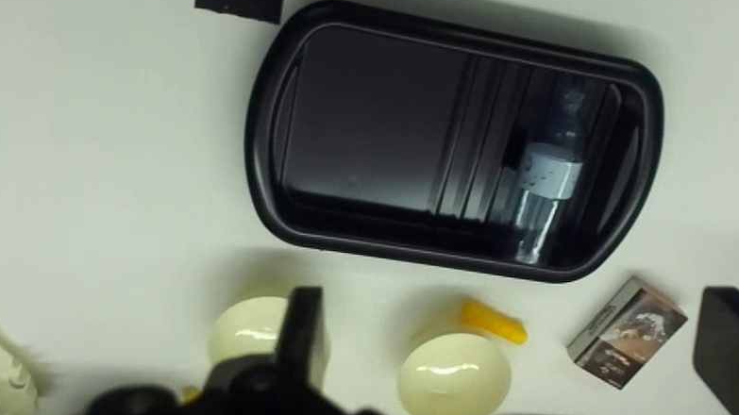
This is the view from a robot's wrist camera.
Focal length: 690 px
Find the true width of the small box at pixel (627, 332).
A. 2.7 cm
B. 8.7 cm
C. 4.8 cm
C. 4.8 cm
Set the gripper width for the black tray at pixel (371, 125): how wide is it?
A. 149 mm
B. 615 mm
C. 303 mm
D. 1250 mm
A. 149 mm
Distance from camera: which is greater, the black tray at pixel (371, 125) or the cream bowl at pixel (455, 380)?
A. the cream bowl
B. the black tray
A. the cream bowl
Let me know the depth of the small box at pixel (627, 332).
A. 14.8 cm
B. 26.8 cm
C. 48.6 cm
C. 48.6 cm
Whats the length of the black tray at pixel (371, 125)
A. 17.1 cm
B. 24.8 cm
B. 24.8 cm
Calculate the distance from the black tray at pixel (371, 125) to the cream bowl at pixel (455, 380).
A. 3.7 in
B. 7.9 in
B. 7.9 in
